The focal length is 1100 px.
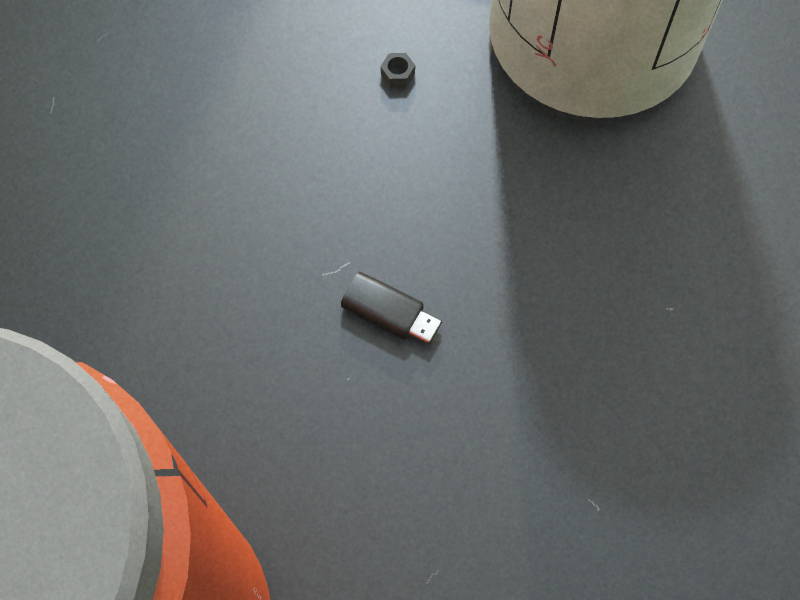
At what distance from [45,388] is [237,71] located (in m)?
0.208

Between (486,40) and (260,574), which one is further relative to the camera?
(486,40)

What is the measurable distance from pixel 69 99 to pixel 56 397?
0.209 metres

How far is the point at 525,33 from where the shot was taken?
0.321 m

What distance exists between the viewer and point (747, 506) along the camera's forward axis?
0.301 meters

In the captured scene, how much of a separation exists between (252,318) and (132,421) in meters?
0.141

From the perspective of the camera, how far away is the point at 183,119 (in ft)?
1.143

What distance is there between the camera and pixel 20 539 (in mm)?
158

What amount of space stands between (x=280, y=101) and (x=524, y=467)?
0.458ft

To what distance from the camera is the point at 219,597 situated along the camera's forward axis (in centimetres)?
20.5

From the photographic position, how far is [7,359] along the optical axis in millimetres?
168

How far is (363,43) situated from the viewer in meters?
0.359

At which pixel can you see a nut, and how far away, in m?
[394, 62], 0.353 m

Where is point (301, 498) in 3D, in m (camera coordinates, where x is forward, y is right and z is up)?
(0.303, -0.027, -0.055)

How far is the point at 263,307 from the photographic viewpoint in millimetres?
324

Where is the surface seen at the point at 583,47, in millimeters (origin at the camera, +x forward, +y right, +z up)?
(310, 52, 71)

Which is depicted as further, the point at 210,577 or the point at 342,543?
the point at 342,543

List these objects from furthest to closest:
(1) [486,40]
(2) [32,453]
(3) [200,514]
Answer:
(1) [486,40] > (3) [200,514] > (2) [32,453]
